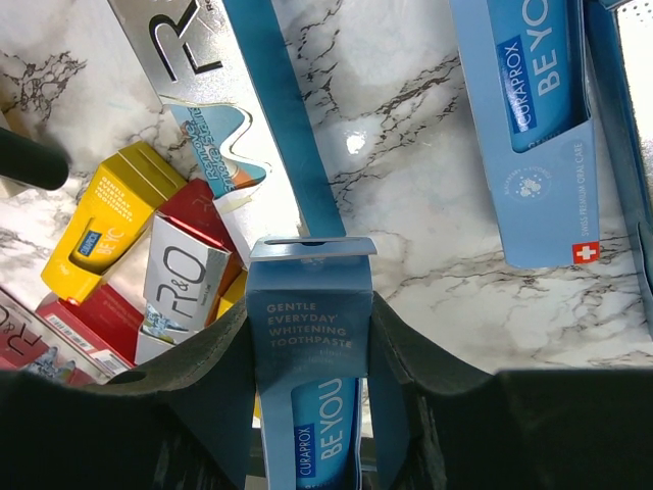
Query: Need depth of point [532, 234] from the camera.
Result: In camera coordinates, point [532, 234] has a depth of 16.5 centimetres.
Query: Need depth of point [307, 94] from the camera.
Result: In camera coordinates, point [307, 94] has a depth of 18.9 centimetres.
Query: Need depth of point [98, 139] from the camera.
Result: In camera coordinates, point [98, 139] has a depth of 24.4 centimetres.
Query: Need depth of point [281, 228] from the camera.
Result: In camera coordinates, point [281, 228] has a depth of 19.2 centimetres.
Query: Need depth of point [324, 191] from the camera.
Result: In camera coordinates, point [324, 191] has a depth of 21.1 centimetres.
Query: Need depth of point [196, 274] from the camera.
Result: In camera coordinates, point [196, 274] has a depth of 23.0 centimetres.
Query: Estimate, in the real 3D scene, the distance from point [485, 94] to point [307, 94].
Result: Measured point to point, point [485, 94] and point [307, 94] are 8.4 centimetres apart.
Query: Compute the depth of point [485, 94] in camera coordinates.
Result: The camera depth at point [485, 94] is 13.8 centimetres.
